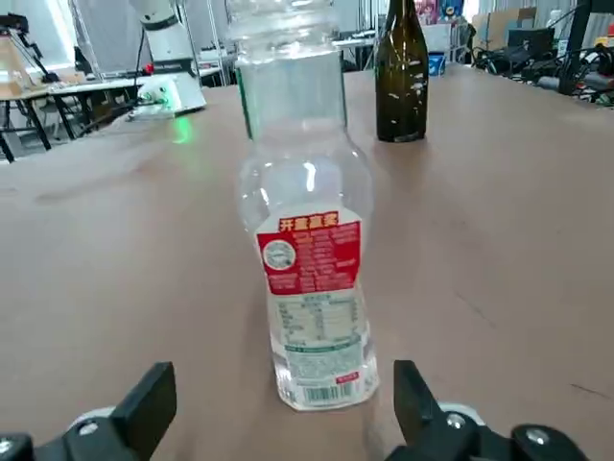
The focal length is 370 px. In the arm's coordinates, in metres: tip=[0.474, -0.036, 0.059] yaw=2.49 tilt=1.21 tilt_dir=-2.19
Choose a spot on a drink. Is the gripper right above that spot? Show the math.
Drink: pixel (308, 259)
Spot straight below the gripper: (302, 448)
Offset right in the image: about 0.013 m
Offset up in the image: about 0.015 m
Image right, in the arm's axes = (cos(yaw), sin(yaw)) = (cos(2.49), sin(2.49)) = (-0.795, 0.606)
Image up, in the arm's axes = (-sin(yaw), cos(yaw)) = (-0.606, -0.795)
Move = offset right * image right + offset up * image up = 0.013 * (-0.795, 0.606) + 0.015 * (-0.606, -0.795) = (-0.019, -0.004) m
Target = tip + move = (0.474, -0.036) + (-0.019, -0.004) = (0.455, -0.040) m
Length of the move = sqrt((-0.019)^2 + (-0.004)^2) = 0.019 m
Lined up (within 0.02 m)? 0.019 < 0.02, so yes
